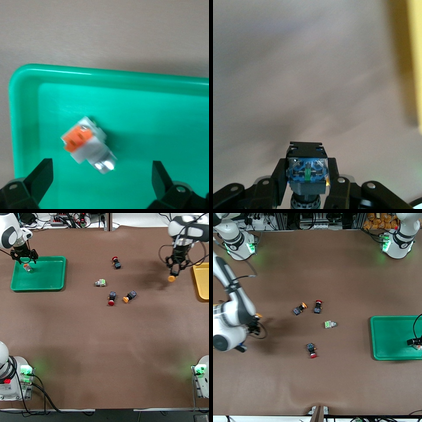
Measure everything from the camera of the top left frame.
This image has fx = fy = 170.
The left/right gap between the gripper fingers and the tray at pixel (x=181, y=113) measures 4 inches to the right.
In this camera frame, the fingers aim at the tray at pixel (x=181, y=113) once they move up.
